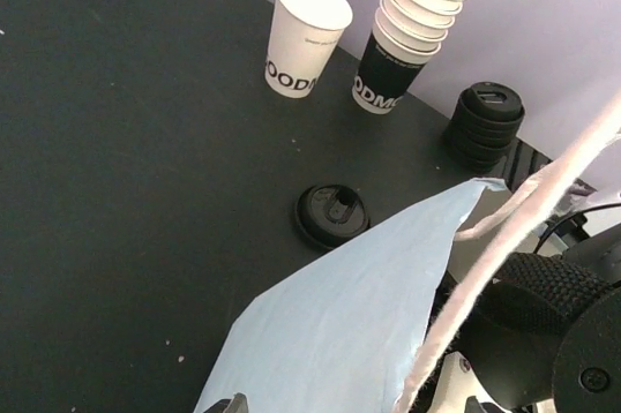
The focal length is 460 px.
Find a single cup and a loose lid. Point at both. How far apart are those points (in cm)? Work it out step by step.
Single cup: at (308, 23), depth ≈ 47.2 cm
Loose lid: at (331, 211), depth ≈ 47.9 cm
Offset in the image plane ≈ 19.8 cm
Depth offset = 47.9 - 47.2 = 0.7 cm
Total distance = sqrt(offset in the image plane^2 + depth offset^2) = sqrt(19.8^2 + 0.7^2) = 19.8 cm
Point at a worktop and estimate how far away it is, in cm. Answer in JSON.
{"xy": [124, 162], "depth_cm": 42.9}
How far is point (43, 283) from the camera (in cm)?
35.1
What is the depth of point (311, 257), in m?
0.461
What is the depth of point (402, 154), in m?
0.594
